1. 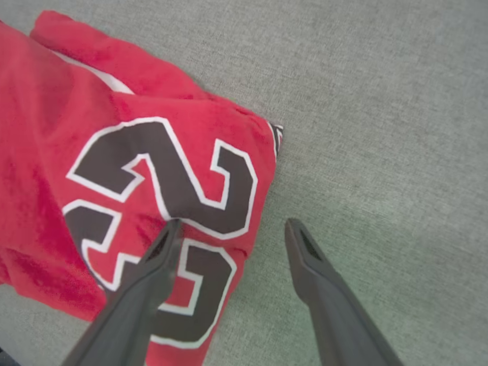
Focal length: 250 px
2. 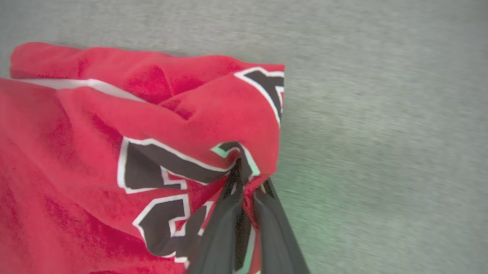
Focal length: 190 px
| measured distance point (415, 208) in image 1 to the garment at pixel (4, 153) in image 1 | 8.3 inches |
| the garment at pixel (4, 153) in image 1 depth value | 4.4 inches |
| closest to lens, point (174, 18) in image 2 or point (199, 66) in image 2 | point (199, 66) in image 2 |
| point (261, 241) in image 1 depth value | 5.6 inches |
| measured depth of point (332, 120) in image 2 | 4.8 inches |
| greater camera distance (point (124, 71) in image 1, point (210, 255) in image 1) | point (124, 71) in image 1 |
